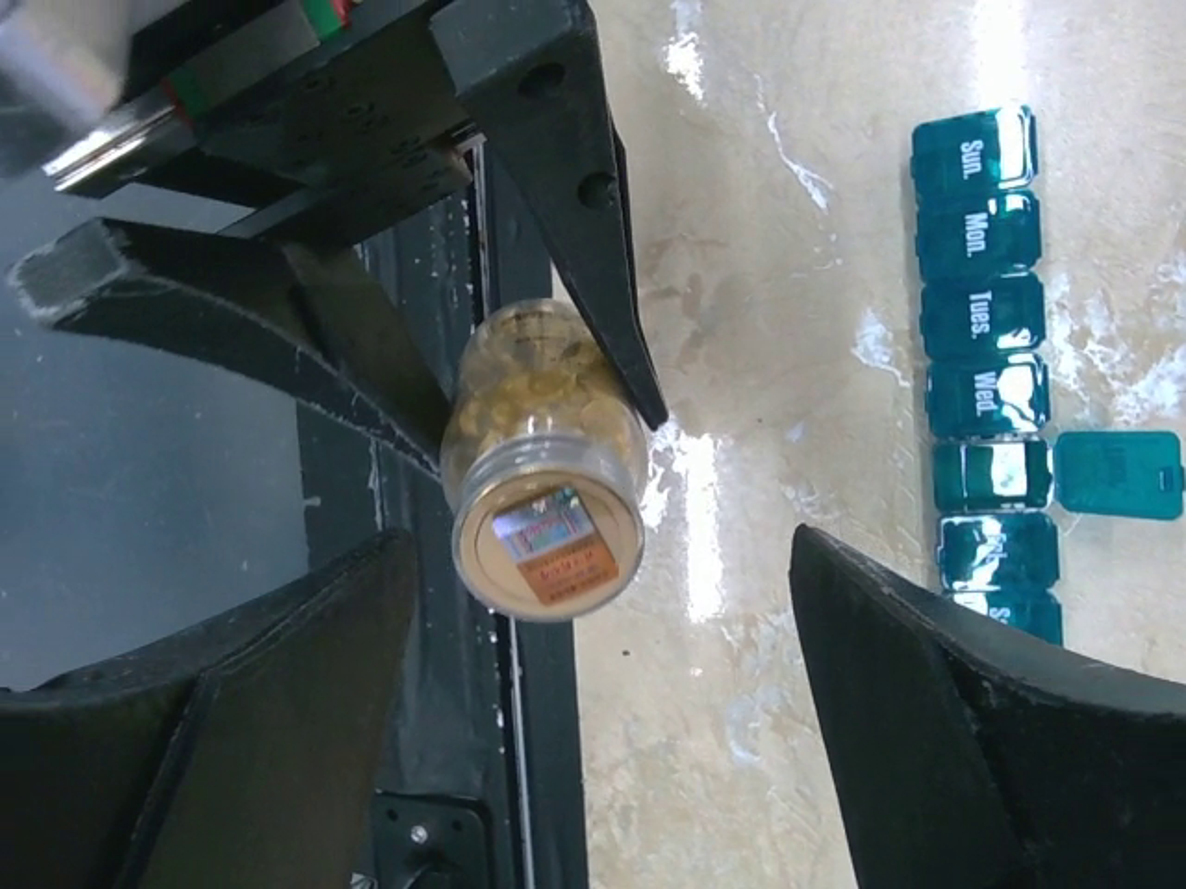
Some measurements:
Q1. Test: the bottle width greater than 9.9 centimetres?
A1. no

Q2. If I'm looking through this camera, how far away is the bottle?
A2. 15.0 centimetres

